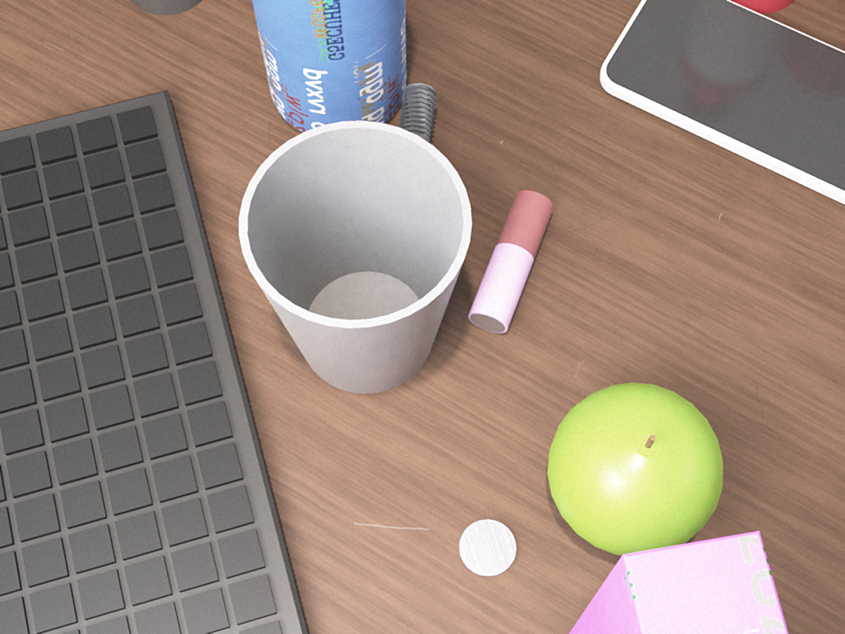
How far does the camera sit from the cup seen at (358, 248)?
547 millimeters.
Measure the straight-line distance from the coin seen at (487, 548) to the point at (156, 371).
About 159 millimeters apart.
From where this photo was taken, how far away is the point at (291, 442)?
Somewhere near 537 millimeters.
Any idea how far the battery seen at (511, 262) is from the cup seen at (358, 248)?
approx 68 millimeters
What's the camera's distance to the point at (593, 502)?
473 millimeters or so.
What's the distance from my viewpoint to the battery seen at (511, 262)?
It's about 550 millimeters away.
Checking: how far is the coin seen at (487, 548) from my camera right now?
Maybe 517 millimeters.
